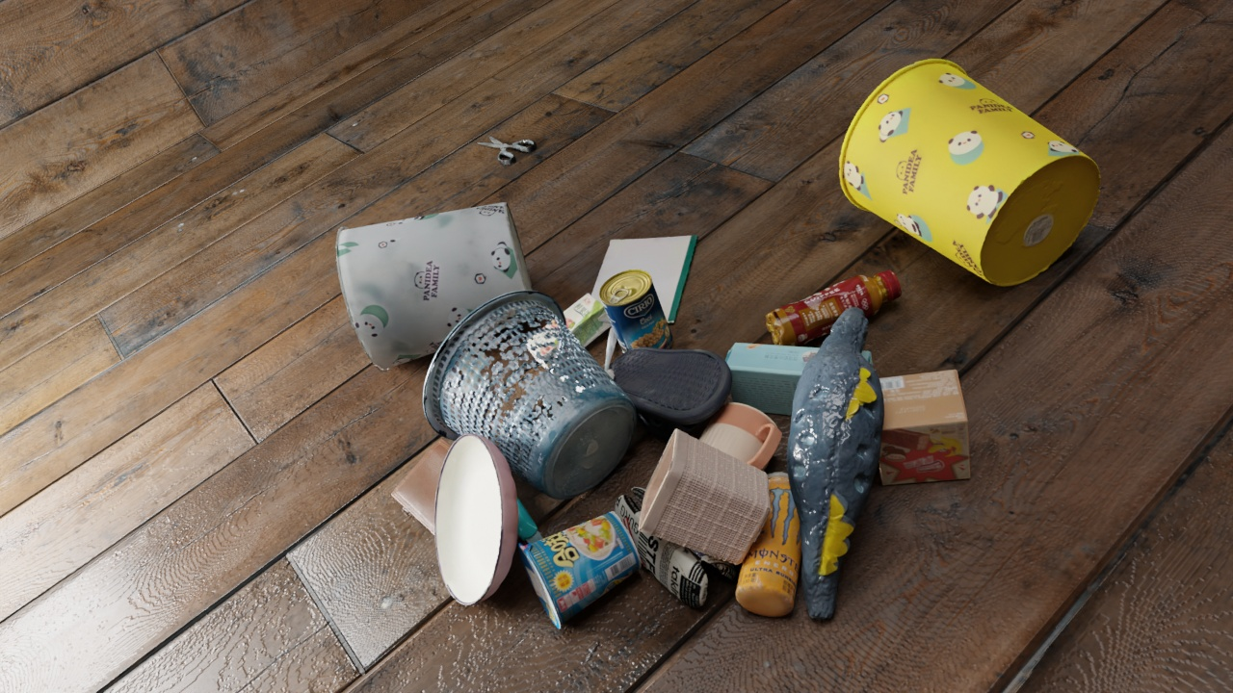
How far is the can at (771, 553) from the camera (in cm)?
92.0
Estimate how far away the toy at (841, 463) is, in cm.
90.6
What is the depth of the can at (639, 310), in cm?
122.5
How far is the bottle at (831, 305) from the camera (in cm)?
116.1
